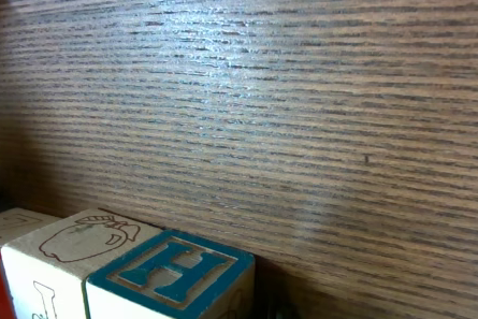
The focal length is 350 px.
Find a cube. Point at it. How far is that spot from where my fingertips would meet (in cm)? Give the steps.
Where the fingertips would meet: at (274, 313), depth ≈ 9.5 cm
Cube: at (169, 294), depth ≈ 7.7 cm
Forward = object depth − fingertip depth = 7.7 − 9.5 = -1.8 cm
Right of the fingertips ≈ -2.3 cm
Down from the fingertips ≈ -1.1 cm
Straight-line distance = √(forward² + right² + down²) = √((-1.8)² + (-2.3)² + (-1.1)²) = 3.1 cm
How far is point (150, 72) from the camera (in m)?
0.089
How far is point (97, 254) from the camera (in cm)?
8.9
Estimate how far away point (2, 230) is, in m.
0.112
